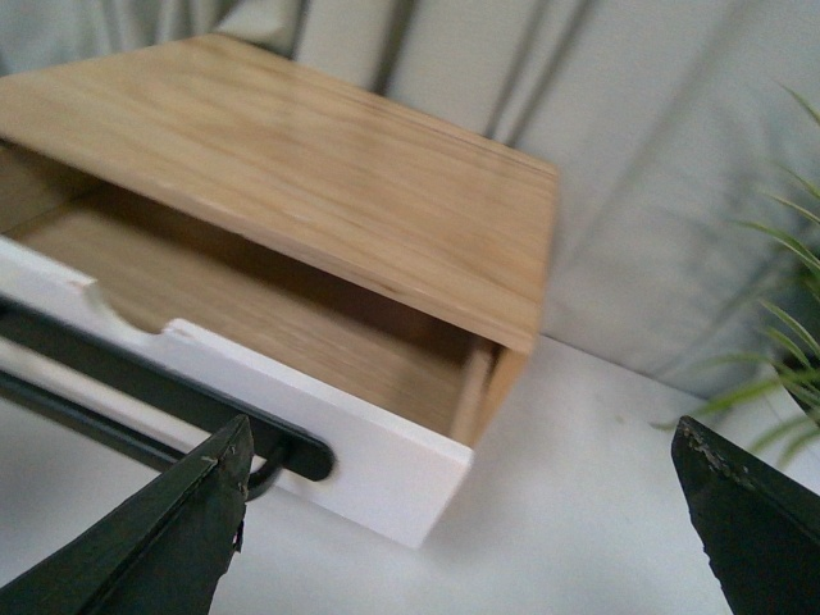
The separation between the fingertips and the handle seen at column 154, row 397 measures 19 cm.
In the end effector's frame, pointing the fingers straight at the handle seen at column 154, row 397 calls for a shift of 13 cm to the left and 8 cm down.
